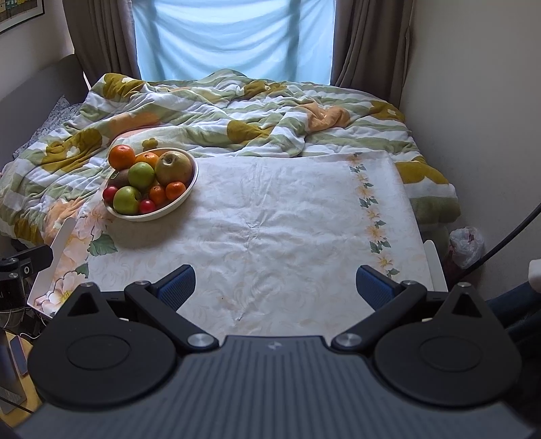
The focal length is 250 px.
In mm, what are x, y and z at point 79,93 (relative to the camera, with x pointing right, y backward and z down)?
(-1285, -1170, -756)

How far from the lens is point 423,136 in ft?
3.491

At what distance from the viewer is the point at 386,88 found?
131.8 cm

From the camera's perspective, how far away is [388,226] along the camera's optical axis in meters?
0.400

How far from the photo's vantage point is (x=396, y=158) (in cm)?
83.0

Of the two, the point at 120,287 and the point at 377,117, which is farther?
the point at 377,117

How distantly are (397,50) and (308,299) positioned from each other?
142.3 cm

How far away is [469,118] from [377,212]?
713 mm

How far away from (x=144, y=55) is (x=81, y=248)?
5.011ft

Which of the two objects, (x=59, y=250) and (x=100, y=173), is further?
(x=100, y=173)

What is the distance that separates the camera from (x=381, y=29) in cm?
105.9

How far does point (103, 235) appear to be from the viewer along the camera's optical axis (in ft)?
1.234

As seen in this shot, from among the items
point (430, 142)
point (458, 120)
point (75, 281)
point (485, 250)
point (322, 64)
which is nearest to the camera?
point (75, 281)

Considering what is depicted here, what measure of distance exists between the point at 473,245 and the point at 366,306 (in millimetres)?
653

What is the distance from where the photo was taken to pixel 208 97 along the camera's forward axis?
1081mm

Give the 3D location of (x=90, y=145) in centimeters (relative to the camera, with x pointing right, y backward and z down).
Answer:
(-79.8, -86.4, -26.9)

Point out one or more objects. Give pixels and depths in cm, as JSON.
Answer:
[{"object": "flowered cloth", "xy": [287, 216], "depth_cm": 41.6}]

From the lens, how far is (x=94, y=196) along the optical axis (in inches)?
16.99
